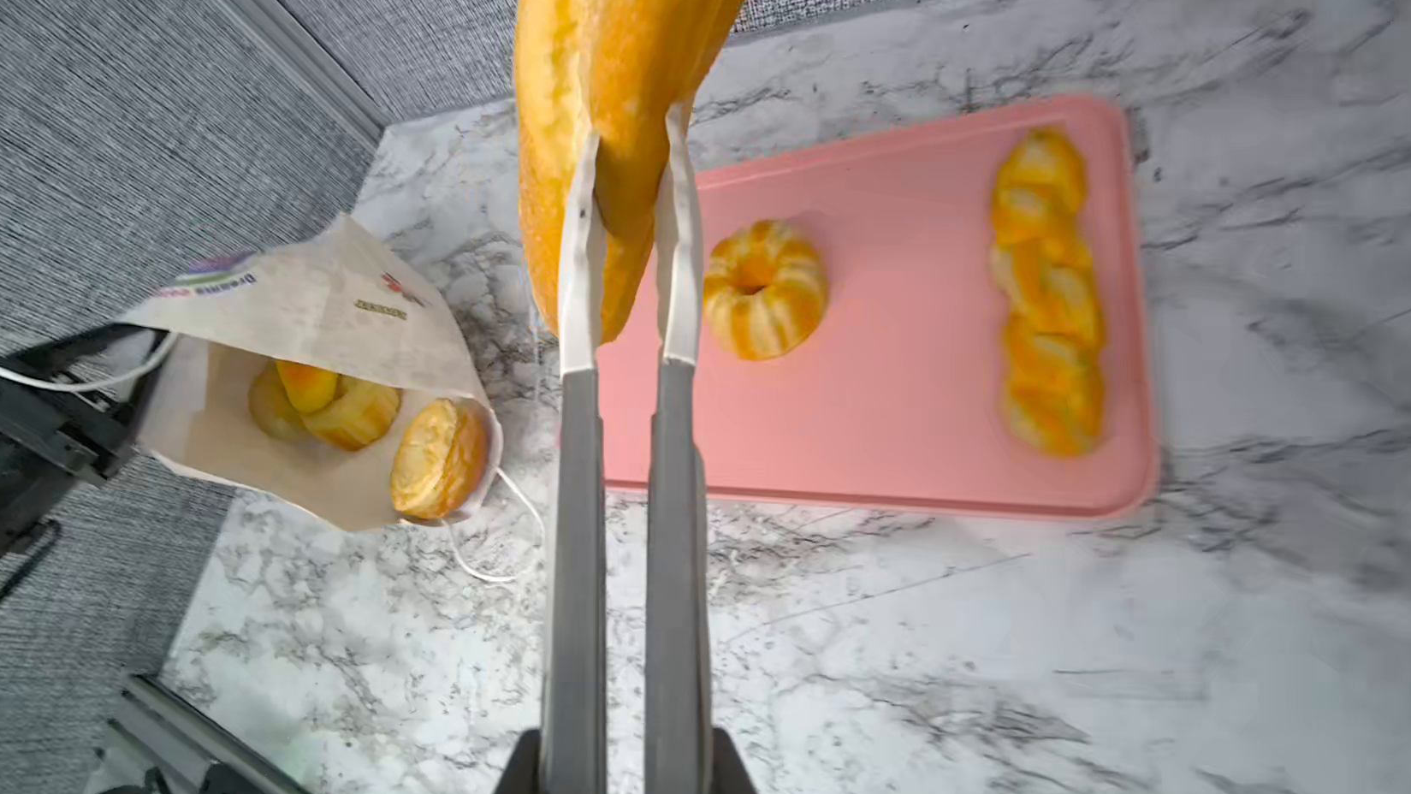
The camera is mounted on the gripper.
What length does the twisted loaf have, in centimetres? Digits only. 19.8
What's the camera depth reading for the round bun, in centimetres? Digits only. 46.0
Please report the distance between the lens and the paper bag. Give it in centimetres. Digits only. 42.7
